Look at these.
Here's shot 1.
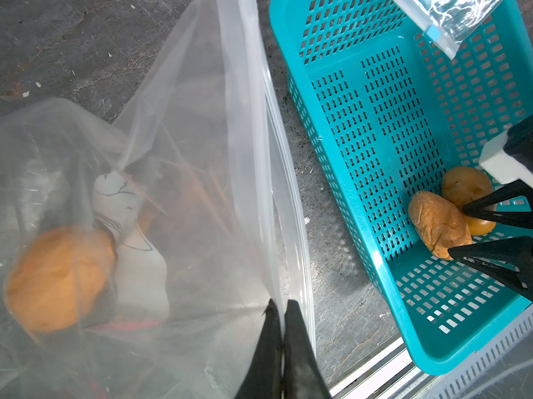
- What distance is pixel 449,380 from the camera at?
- 0.318 m.
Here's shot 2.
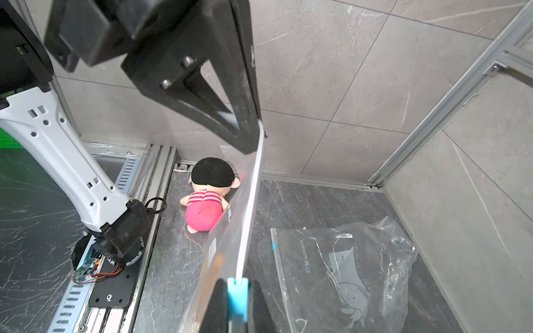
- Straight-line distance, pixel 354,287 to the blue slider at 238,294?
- 0.526 m.
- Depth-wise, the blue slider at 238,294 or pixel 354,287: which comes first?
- The blue slider at 238,294.
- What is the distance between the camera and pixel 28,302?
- 0.328 m.
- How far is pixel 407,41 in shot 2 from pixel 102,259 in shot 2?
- 0.788 m.
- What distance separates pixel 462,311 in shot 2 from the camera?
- 0.566 m.
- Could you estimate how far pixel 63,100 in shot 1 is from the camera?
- 0.248 m.
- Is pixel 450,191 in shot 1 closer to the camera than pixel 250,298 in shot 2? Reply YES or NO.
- NO.
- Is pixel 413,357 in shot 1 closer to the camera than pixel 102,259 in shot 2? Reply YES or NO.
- YES.
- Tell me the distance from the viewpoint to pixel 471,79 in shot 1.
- 0.256 m.
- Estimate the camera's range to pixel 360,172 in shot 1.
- 0.291 m.
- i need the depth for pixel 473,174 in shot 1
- 0.266 m.
